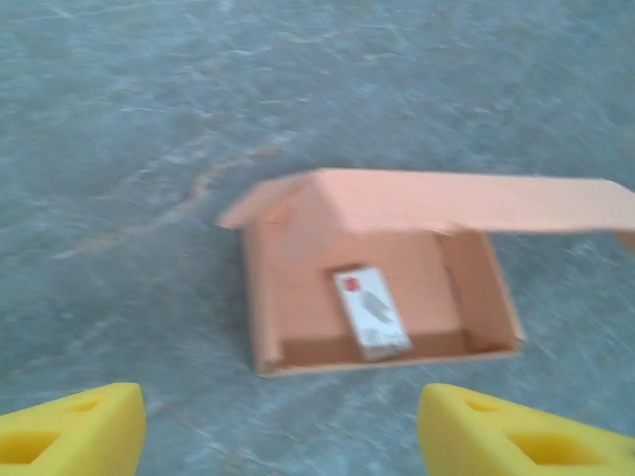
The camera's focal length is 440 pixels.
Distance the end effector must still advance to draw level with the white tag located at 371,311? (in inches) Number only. 5.9
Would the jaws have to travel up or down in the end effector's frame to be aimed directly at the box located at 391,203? up
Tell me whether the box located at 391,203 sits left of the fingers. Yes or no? No.
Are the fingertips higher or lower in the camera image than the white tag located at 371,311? Lower.
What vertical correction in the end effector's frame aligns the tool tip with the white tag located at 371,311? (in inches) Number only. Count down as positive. 3.2
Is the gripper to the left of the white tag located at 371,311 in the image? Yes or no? Yes.
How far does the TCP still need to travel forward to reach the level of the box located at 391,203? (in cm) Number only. 6.5
